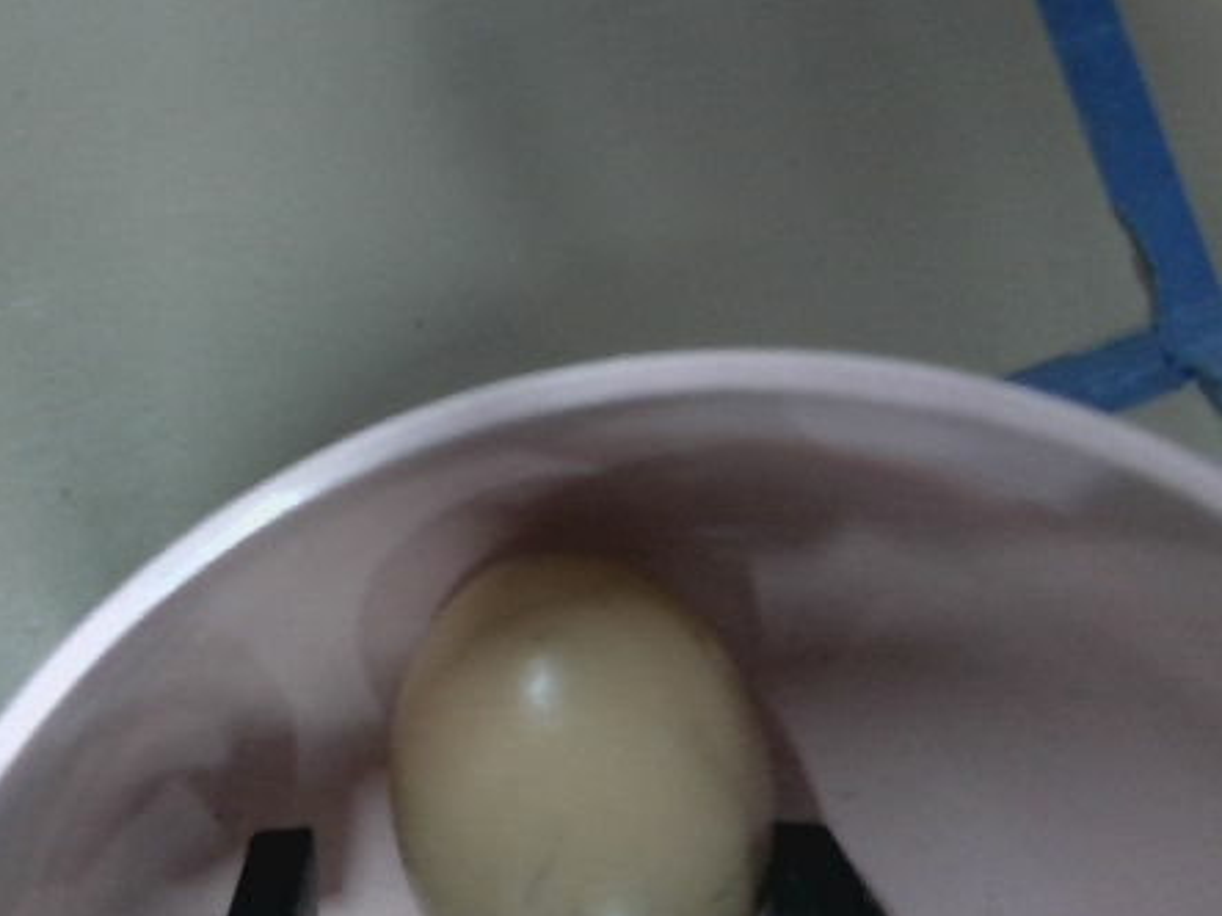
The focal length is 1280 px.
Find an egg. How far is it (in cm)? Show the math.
Location: (583, 795)
Endpoints: (390, 798), (776, 798)
Apparent size = 776 − 390 = 386 px
Actual size ≈ 4.5 cm
Distance from the camera = focal length × actual size / apparent size = 1280 × 4.5 / 386 = 14.9 cm
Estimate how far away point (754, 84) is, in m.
0.170
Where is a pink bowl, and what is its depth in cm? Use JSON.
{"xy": [1038, 608], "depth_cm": 16.0}
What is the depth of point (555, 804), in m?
0.140
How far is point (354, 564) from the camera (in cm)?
16.4
